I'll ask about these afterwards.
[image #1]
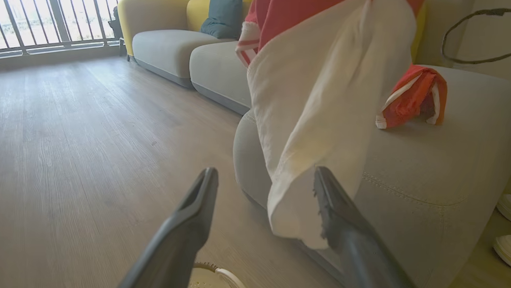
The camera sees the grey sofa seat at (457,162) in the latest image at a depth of 40.5 cm.
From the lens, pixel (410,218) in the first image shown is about 36.2 cm away.
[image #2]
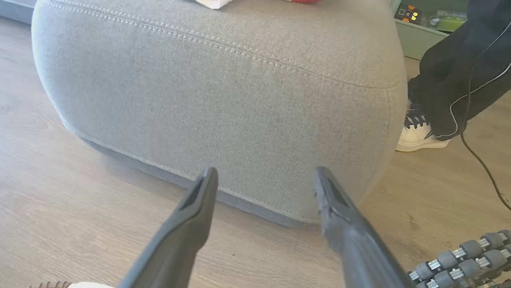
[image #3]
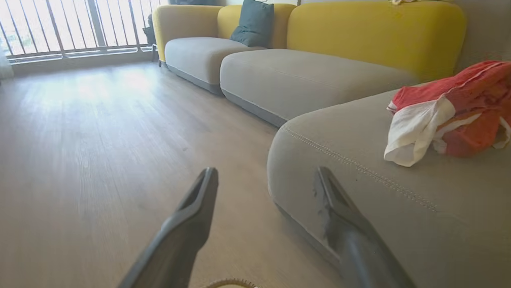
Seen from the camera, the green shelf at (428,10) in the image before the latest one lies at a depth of 129.3 cm.
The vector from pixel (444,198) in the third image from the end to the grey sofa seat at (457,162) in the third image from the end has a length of 9.4 cm.
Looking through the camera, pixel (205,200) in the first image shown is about 8.7 cm away.
